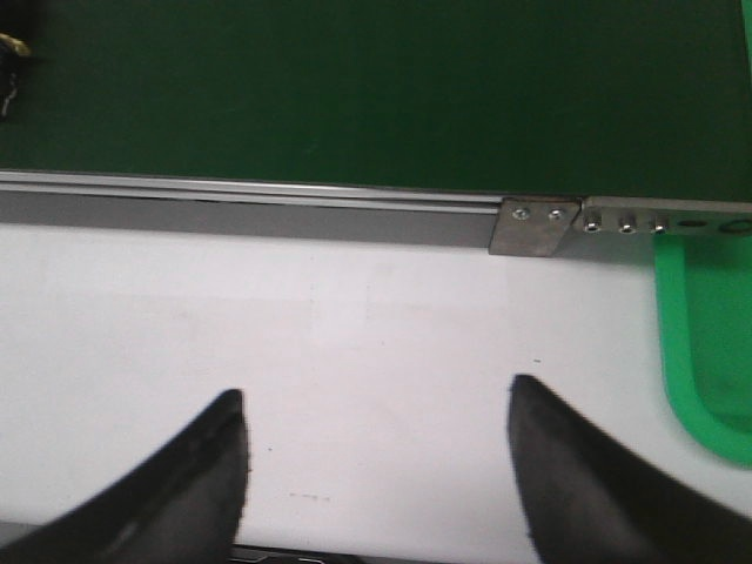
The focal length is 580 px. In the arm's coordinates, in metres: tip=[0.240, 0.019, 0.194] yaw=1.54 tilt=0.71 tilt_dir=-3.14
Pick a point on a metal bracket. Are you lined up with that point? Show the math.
Metal bracket: at (531, 228)
Spot straight below the gripper: (397, 460)
Gap right in the image ≈ 0.069 m
Gap up in the image ≈ 0.104 m
Image right, in the arm's axes = (cos(yaw), sin(yaw)) = (cos(1.54), sin(1.54)) = (0.031, 1.000)
Image up, in the arm's axes = (-sin(yaw), cos(yaw)) = (-1.000, 0.031)
Move = gap right × image right + gap up × image up = 0.069 × (0.031, 1.000) + 0.104 × (-1.000, 0.031) = (-0.102, 0.072) m
Target = tip + move = (0.240, 0.019) + (-0.102, 0.072) = (0.138, 0.091) m
Distance to move = √((-0.102)² + 0.072²) = 0.125 m
Lined up (within 0.02 m)? 0.125 ≥ 0.02, so no
